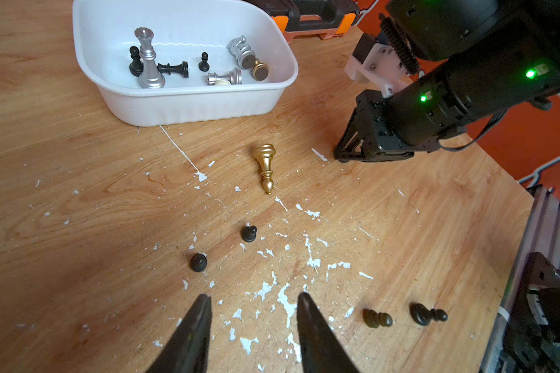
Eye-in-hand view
If you push the black pawn at (136, 67) toward the centre of the photo, on which side of it are you, left or right?
Answer: left
Pushing the black pawn at (136, 67) from its left side in the image, would it travel toward the middle or the edge of the photo?
Answer: the middle
